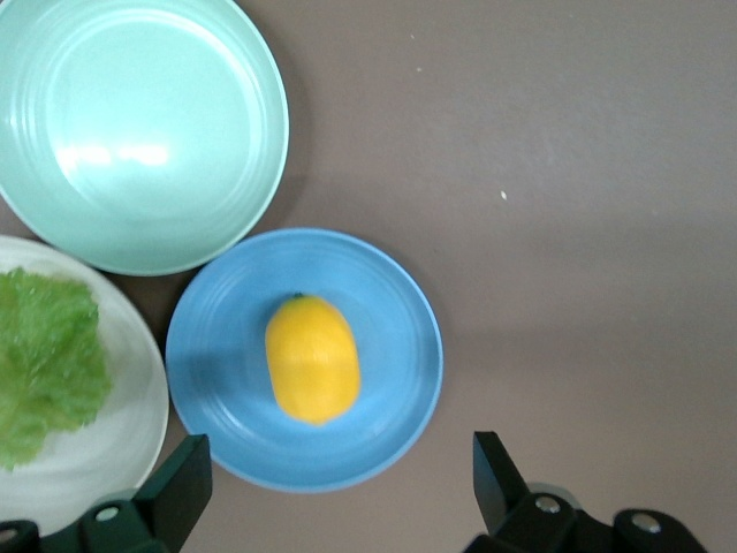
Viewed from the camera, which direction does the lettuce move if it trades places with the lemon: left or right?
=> Right
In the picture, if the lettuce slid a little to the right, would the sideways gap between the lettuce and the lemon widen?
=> No
